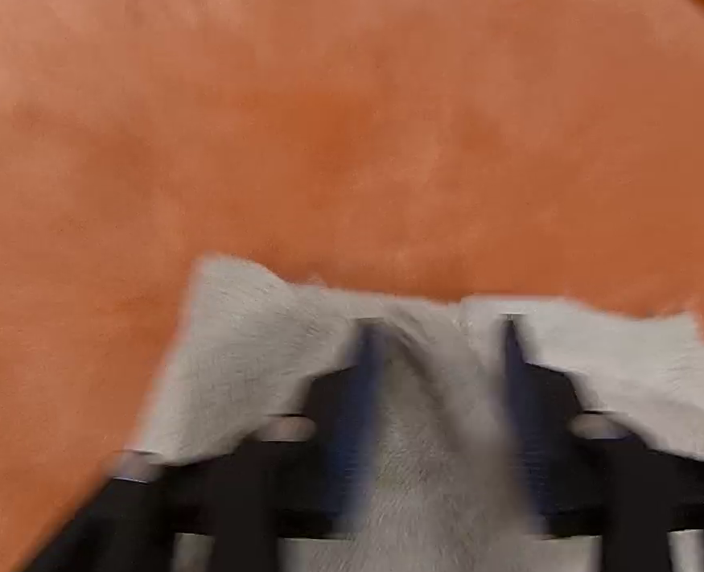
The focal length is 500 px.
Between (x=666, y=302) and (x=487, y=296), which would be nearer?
(x=487, y=296)

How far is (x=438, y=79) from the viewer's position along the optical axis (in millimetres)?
243

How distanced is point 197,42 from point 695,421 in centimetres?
28.7

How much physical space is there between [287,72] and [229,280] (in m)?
0.110

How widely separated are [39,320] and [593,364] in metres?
0.201

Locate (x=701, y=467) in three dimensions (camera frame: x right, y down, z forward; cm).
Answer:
(5.2, 3.1, 5.9)

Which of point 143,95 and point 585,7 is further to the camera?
point 585,7

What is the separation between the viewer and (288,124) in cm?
20.0

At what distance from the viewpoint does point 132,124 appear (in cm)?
17.6

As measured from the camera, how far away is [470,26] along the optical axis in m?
0.276

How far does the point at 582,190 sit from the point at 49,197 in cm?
25.1

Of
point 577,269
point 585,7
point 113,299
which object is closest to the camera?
point 113,299

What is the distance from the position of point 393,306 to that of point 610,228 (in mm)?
143

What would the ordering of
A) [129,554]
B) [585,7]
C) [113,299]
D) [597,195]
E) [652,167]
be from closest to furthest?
[129,554] → [113,299] → [597,195] → [652,167] → [585,7]

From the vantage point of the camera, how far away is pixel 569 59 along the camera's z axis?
0.298 metres

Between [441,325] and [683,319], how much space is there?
0.138m

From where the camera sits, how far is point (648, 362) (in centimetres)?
18.5

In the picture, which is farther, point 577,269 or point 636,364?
point 577,269

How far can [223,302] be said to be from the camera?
15.2cm

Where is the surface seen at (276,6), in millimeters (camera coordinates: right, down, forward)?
(-45, -143, 228)

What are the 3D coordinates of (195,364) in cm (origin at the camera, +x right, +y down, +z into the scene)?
(-4.6, 2.3, 13.9)

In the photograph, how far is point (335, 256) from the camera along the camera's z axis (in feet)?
0.601

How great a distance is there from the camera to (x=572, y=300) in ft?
0.684
